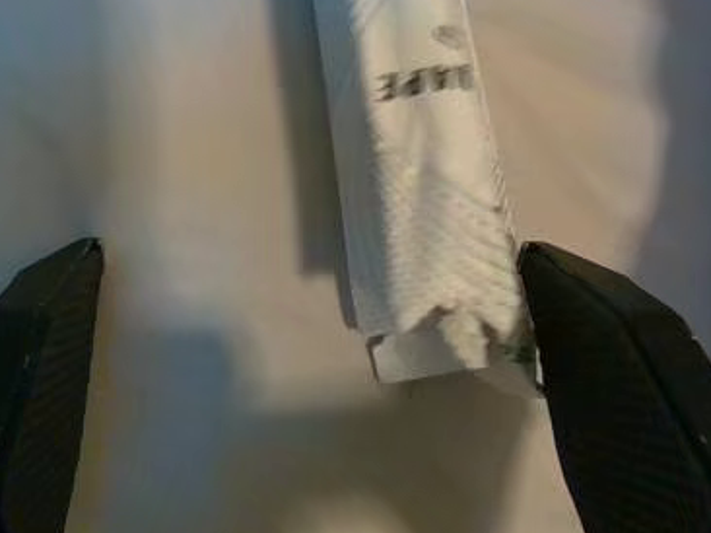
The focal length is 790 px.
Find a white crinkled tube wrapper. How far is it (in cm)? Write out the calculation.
Location: (395, 67)
Edge pixels: (323, 68), (470, 42)
Size in the image = √((470 − 323)² + (68 − 42)²) = 149 px
True size ≈ 1.9 cm
Distance = focal length × true size / size in the image = 790 × 1.9 / 149 = 10.1 cm
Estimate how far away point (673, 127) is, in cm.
13.7
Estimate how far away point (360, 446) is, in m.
0.109
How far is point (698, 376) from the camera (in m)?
0.076
